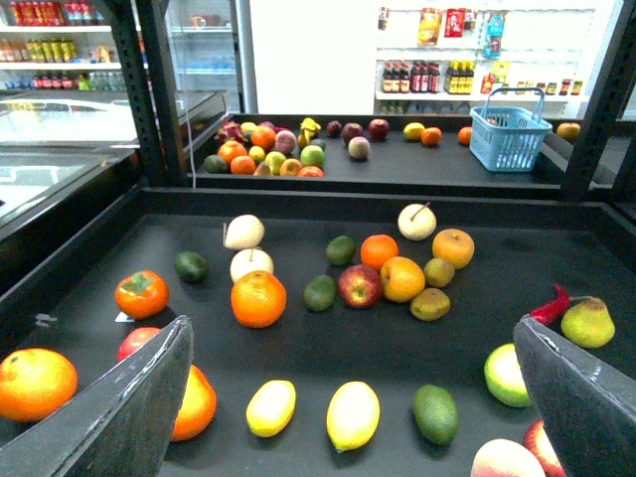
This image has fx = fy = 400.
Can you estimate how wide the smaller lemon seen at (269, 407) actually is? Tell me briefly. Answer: The smaller lemon seen at (269, 407): about 3.1 inches.
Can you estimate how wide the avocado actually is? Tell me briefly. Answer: The avocado: about 2.2 inches.
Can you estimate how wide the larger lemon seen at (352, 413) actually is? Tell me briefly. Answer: The larger lemon seen at (352, 413): about 2.7 inches.
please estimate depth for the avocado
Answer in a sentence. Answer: I'd say 19.9 inches.
